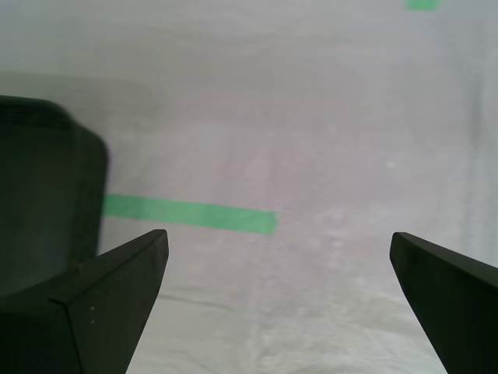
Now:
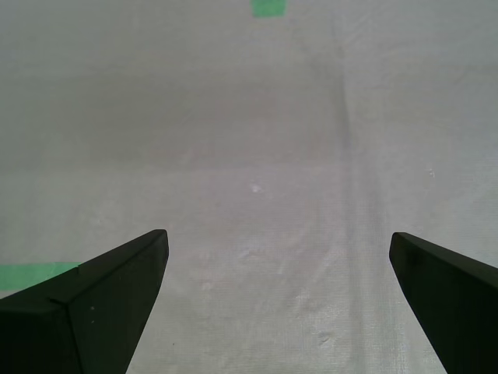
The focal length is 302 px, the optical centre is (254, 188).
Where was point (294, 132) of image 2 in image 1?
[429, 120]
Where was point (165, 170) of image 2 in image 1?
[312, 136]
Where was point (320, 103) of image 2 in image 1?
[455, 98]
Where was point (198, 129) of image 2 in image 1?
[346, 104]
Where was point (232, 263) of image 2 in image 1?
[361, 227]
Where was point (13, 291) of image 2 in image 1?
[166, 221]
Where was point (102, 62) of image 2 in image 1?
[265, 28]
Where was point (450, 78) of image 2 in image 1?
out of view
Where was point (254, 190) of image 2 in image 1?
[388, 166]
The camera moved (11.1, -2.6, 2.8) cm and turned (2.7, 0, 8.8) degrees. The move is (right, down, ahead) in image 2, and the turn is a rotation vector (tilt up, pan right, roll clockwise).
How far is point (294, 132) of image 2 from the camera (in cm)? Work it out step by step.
Match in image 1: (429, 120)
Lens distortion: small
Without the rotation = (429, 120) rotated by (-2.7, 0, -8.8) degrees = (416, 109)
Disparity in x = 416 - 294 = 122 px
Pixels from centre = 416 - 254 = 162 px
Depth = (focal length * move right - pixels from centre * move ahead) / disparity = (302 * 11.1 - 162 * 2.8) / 122 = (3352.2 - 453.6) / 122 = 2898.6 / 122 = 23.8 cm
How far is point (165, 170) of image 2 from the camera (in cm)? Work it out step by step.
Match in image 1: (312, 136)
Lens distortion: small
Without the rotation = (312, 136) rotated by (-2.7, 0, -8.8) degrees = (304, 142)
Disparity in x = 304 - 165 = 139 px
Pixels from centre = 304 - 254 = 50 px
Depth = (focal length * move right - pixels from centre * move ahead) / disparity = (302 * 11.1 - 50 * 2.8) / 139 = (3352.2 - 140) / 139 = 3212.2 / 139 = 23.1 cm
